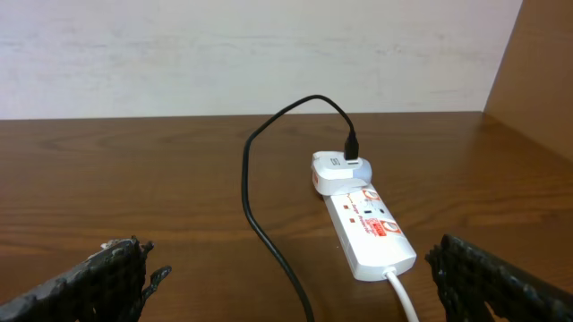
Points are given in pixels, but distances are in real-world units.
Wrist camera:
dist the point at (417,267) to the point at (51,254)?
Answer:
368mm
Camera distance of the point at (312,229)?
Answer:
327mm
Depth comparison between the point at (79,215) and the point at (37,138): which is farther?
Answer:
the point at (37,138)
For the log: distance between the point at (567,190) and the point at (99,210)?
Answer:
623mm
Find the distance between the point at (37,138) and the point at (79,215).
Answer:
270mm
